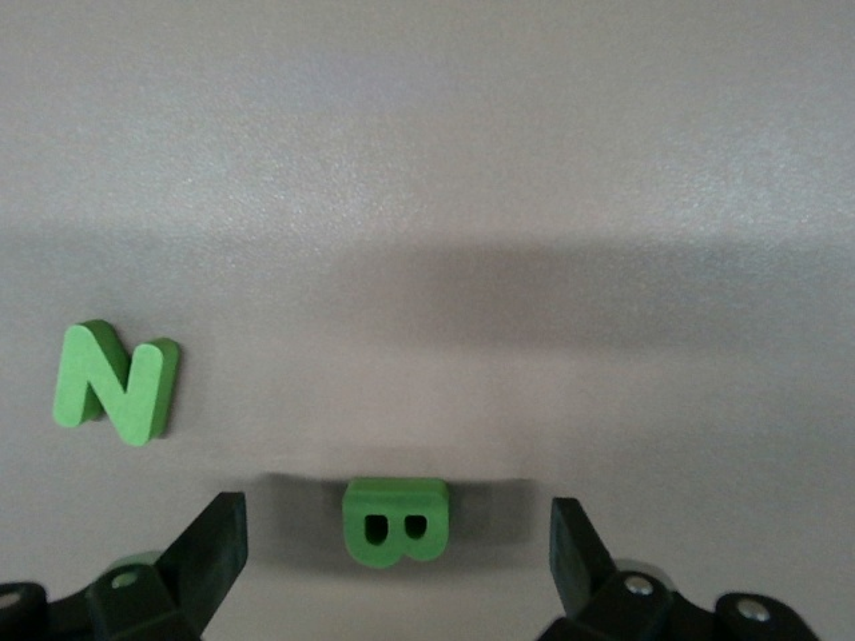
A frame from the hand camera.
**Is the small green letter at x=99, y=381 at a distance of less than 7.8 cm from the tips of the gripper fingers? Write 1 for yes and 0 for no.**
0

